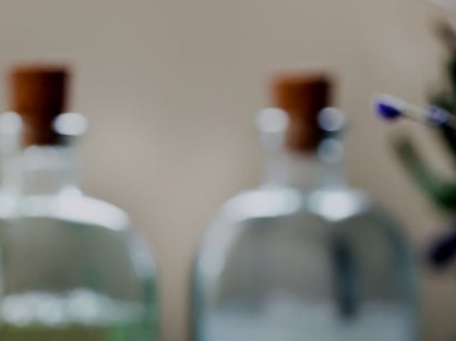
the cork stopper at pixel column 38, row 99 width across - 0.021 m.
physical length of the cork stopper at pixel column 38, row 99 - 0.030 m.
the tall glass bottle at pixel column 306, row 292 observed depth - 0.826 m.
line length the cork stopper at pixel column 38, row 99 to the tall glass bottle at pixel column 306, row 292 - 0.132 m.
